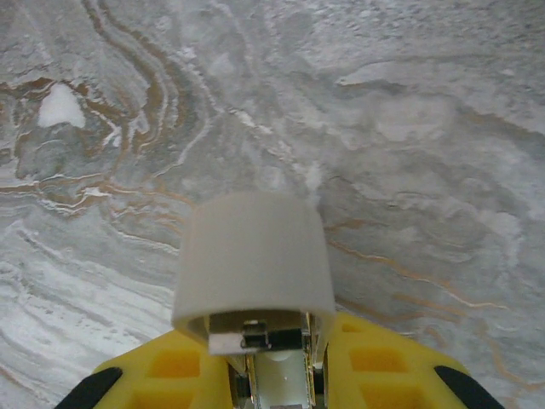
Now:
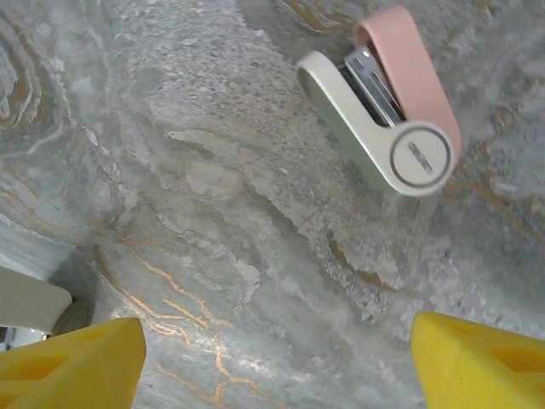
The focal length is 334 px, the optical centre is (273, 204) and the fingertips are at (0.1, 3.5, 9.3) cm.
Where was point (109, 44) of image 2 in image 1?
[238, 8]
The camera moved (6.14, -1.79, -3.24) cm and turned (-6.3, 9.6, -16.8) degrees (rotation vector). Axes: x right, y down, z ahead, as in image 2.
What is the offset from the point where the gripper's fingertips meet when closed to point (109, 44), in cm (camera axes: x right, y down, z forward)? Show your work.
Match in image 1: (238, 8)
Lens distortion: small
Without the rotation = (238, 8) rotated by (6.3, -9.6, 16.8) degrees = (246, -59)
Parallax in x = 246 - 109 = 137 px
Pixels from centre = 246 - 273 = -27 px
Depth = (focal length · move right - pixels from centre · move ahead) / parallax = (334 · 6.14 - (-27) · (-3.24)) / 137 = (2050.76 - 87.48) / 137 = 1963.28 / 137 = 14.3 cm
Right of the camera ≈ -7.1 cm
Down from the camera ≈ -7.0 cm
Offset = (right, down, depth) - fingertips = (-7.1, -7.0, 14.3) - (0.1, 3.5, 9.3) = (-7.2, -10.5, 5.0) cm
Between the fingers? no
